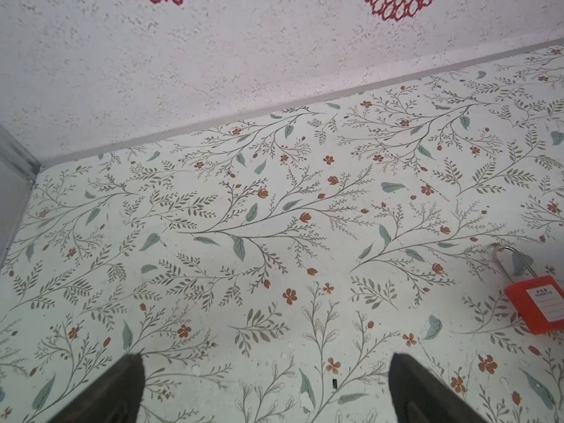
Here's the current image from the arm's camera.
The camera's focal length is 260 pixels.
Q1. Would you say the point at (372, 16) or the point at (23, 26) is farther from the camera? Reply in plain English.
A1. It's the point at (372, 16).

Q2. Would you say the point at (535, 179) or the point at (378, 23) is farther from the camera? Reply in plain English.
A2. It's the point at (378, 23).

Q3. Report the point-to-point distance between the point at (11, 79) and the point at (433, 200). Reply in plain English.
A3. Roughly 0.656 meters in a straight line.

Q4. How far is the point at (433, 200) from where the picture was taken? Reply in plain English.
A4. Maybe 0.370 meters.

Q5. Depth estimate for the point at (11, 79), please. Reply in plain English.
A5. Estimated at 0.393 meters.

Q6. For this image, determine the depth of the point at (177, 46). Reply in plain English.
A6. I'd say 0.424 meters.

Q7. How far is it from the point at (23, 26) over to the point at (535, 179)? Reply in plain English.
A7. Roughly 0.731 meters.

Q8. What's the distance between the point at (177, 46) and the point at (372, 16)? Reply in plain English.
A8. Straight line: 0.336 meters.

